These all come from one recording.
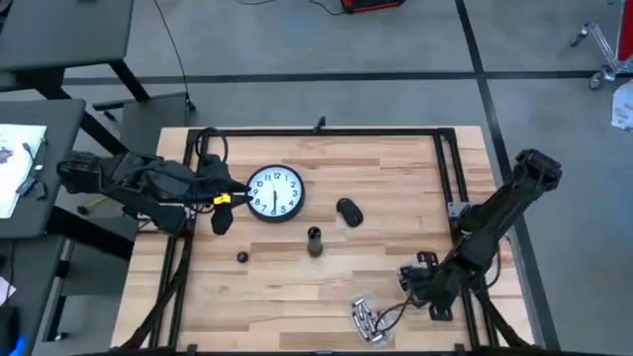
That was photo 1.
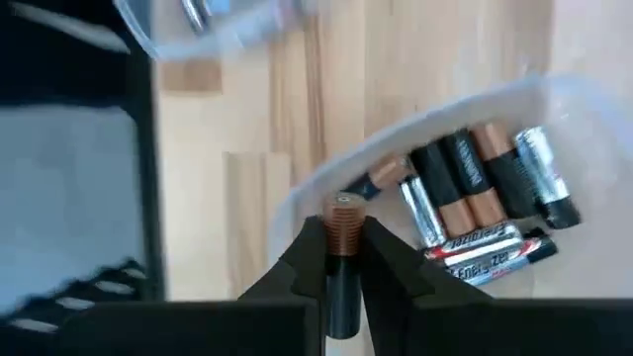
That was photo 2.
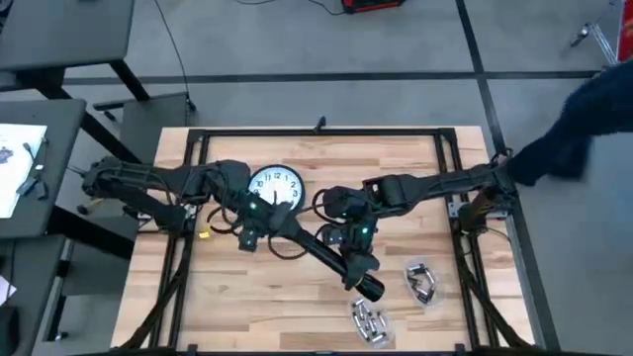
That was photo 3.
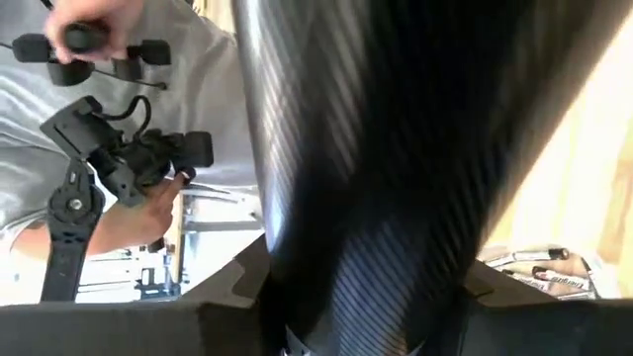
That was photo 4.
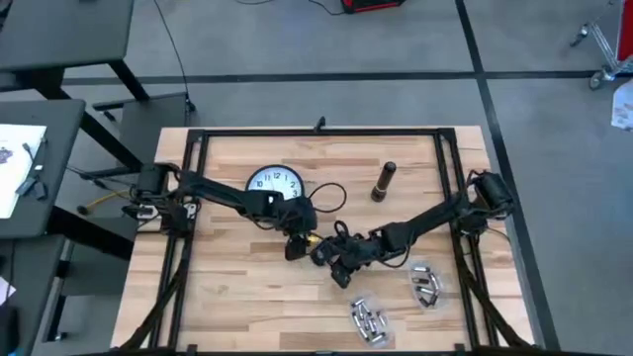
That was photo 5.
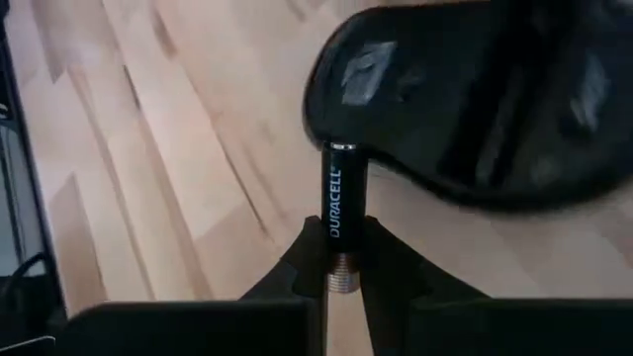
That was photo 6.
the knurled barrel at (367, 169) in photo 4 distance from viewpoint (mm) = 47
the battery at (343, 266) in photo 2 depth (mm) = 95
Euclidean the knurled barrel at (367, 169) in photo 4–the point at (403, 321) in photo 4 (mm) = 37
